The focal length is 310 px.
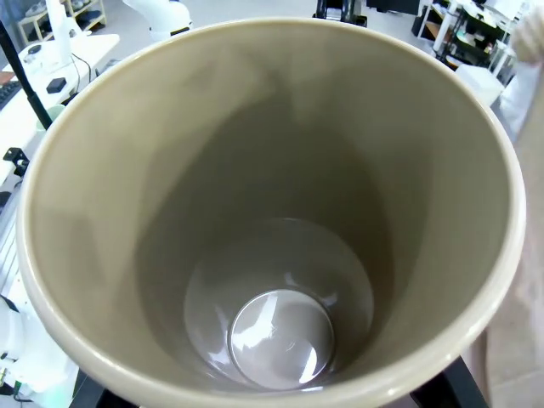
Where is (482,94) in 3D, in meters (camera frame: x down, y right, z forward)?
(-0.927, 1.644, 1.945)

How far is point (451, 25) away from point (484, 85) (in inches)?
30.68

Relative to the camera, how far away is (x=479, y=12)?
1905 millimetres

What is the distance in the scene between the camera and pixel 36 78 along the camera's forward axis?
0.786 meters

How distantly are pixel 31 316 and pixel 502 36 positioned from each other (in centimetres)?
343.5

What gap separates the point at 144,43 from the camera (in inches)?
92.34

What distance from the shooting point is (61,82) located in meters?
0.738

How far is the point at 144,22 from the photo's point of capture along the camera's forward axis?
8.541ft

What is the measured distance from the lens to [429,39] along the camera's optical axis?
282.5 centimetres

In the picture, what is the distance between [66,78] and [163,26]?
0.413m

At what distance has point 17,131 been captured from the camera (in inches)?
25.55

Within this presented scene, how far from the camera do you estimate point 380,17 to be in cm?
305.1

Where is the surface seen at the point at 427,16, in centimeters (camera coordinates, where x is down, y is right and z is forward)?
(-211.6, 165.5, 259.2)

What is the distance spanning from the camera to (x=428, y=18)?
2.600 m

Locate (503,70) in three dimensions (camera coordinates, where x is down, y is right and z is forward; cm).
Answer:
(-137.8, 222.5, 219.4)
